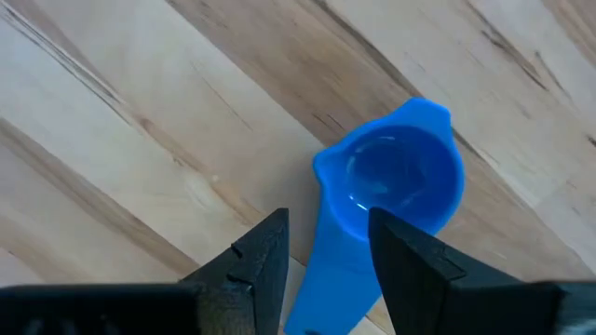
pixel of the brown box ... not in the image
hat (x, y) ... not in frame
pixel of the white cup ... can't see any white cup
